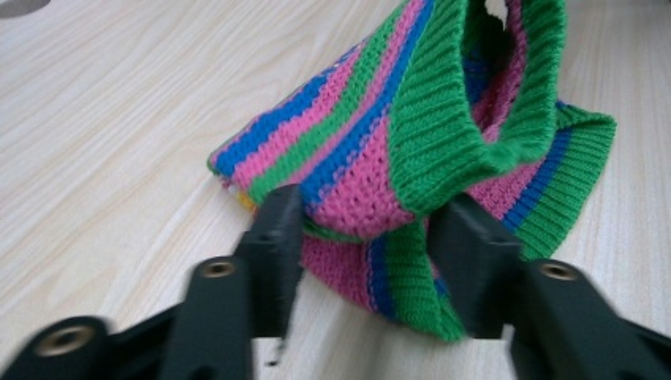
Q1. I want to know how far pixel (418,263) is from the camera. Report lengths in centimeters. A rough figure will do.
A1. 10 cm.

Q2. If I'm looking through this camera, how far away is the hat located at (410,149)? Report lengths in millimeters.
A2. 87 mm.

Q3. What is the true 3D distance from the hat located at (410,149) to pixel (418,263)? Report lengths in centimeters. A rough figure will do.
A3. 4 cm.

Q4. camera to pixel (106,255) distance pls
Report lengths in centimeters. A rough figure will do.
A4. 15 cm.

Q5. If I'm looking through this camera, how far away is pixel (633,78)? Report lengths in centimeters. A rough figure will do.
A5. 20 cm.

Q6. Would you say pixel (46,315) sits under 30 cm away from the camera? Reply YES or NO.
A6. YES.

